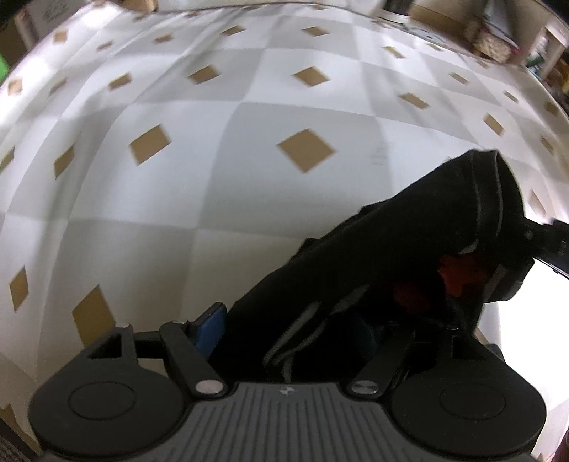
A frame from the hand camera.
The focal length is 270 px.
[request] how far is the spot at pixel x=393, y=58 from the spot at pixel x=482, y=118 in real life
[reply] 21 cm
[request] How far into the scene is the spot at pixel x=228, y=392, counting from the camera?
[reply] 6 cm
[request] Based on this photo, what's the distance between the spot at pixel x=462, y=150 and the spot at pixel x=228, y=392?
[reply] 36 cm
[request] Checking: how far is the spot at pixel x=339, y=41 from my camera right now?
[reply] 39 cm
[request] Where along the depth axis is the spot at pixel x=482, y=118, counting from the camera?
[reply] 34 cm
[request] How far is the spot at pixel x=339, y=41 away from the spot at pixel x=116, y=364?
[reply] 57 cm
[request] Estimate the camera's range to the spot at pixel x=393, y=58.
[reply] 40 cm
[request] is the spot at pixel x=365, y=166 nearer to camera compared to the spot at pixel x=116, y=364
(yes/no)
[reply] no
